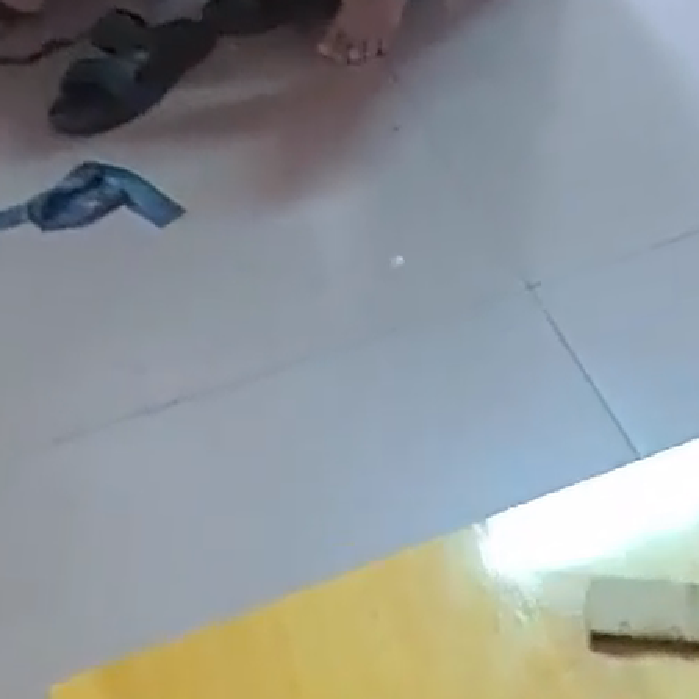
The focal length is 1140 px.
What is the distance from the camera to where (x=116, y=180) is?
1421 mm

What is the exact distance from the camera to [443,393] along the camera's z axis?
1.260 metres

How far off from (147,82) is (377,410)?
2.117 feet

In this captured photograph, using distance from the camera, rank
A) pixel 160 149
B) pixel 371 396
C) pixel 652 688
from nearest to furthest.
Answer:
1. pixel 652 688
2. pixel 371 396
3. pixel 160 149

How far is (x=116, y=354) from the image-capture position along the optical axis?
127.9cm

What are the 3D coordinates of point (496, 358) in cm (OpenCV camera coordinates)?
(16.4, 1.0, 126.9)

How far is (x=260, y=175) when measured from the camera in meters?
1.588

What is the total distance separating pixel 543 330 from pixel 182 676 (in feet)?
3.091

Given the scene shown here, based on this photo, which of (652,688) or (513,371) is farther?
(513,371)

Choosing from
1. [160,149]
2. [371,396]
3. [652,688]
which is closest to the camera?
[652,688]

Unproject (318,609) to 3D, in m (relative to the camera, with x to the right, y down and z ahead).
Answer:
(-0.009, 0.083, 0.383)

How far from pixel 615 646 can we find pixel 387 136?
48.51 inches

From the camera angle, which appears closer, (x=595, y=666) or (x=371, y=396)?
(x=595, y=666)

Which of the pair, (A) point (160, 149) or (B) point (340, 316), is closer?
(B) point (340, 316)

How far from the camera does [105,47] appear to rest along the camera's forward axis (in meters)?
1.586

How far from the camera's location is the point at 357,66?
62.10 inches

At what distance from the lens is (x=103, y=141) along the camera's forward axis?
5.248ft

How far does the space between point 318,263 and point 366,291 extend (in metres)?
0.075

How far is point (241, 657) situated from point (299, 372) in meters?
0.887

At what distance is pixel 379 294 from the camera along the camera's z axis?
1.332 metres

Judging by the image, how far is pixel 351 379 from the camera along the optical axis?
4.135ft

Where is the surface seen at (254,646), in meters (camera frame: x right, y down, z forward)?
(-0.029, 0.093, 0.379)

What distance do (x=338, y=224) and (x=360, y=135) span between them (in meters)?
0.254
